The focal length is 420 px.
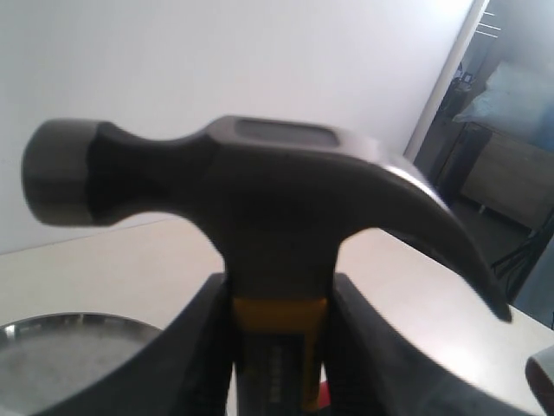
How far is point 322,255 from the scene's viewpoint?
0.282 feet

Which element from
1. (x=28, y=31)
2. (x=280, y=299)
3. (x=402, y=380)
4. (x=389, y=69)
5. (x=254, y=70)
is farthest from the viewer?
(x=389, y=69)

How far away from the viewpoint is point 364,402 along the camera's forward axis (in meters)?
0.07

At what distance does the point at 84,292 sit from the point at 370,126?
0.84 metres

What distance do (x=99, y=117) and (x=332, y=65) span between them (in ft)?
1.66

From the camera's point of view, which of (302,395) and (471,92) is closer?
(302,395)

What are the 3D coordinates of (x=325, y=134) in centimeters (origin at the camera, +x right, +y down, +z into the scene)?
(1.0, -1.1, 8.6)

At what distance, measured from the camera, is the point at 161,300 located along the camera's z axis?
21.96 inches

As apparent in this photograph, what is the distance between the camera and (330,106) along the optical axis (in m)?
0.94

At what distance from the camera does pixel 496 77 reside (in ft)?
10.46

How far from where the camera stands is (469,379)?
0.59 m

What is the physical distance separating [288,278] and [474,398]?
0.04 metres

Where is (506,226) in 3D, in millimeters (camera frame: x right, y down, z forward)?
(1747, 286, 3250)

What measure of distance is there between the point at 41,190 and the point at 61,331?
44.8 cm

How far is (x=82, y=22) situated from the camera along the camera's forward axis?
47.0 cm

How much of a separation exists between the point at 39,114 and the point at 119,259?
0.746 feet

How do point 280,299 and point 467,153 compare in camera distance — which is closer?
point 280,299

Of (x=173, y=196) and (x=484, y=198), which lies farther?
(x=484, y=198)

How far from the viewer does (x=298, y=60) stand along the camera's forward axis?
30.93 inches

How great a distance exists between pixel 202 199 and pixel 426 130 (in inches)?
54.72

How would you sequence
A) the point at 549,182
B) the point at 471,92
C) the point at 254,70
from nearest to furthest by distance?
the point at 254,70 → the point at 549,182 → the point at 471,92

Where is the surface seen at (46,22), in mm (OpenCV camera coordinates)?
(-236, -170, 443)

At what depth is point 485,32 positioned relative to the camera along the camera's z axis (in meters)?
3.22
